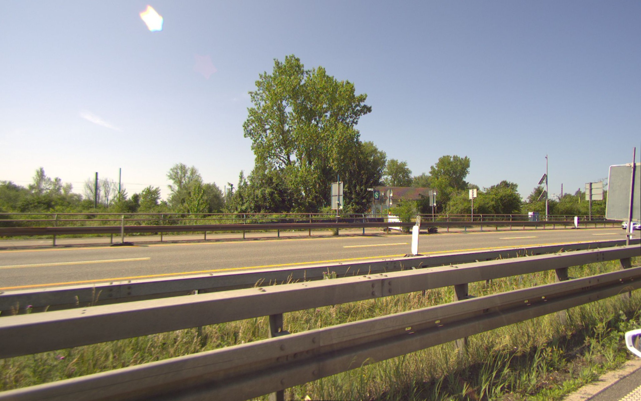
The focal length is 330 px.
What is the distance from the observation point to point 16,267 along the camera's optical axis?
29.2 feet

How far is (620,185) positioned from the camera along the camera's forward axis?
32.8ft

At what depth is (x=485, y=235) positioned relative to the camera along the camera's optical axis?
20.9 metres

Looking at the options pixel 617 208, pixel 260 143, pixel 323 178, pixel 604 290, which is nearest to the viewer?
pixel 604 290

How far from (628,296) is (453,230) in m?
19.7

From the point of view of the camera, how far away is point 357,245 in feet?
48.4

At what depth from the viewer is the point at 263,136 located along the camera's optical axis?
42033 mm

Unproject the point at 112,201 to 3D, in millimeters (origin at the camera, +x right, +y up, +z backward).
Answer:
(-35971, 232, -56186)

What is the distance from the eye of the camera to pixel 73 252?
11277 millimetres

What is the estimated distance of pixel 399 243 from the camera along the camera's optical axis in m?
15.9

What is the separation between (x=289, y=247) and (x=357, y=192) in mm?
15941

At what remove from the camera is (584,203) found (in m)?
46.4

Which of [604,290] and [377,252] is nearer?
[604,290]

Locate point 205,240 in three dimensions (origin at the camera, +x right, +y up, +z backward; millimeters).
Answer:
(-5455, -1694, -15268)

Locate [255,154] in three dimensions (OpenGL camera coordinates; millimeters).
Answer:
(-7501, 5232, -36783)

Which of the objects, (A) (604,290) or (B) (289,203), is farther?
(B) (289,203)

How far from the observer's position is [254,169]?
26.7 m

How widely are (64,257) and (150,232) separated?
25.0 feet

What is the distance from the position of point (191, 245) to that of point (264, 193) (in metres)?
13.0

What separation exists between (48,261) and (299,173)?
21570 millimetres

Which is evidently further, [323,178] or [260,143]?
[260,143]

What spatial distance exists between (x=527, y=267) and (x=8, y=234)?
20.7 meters

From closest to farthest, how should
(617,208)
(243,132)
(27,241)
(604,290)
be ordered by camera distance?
(604,290)
(617,208)
(27,241)
(243,132)
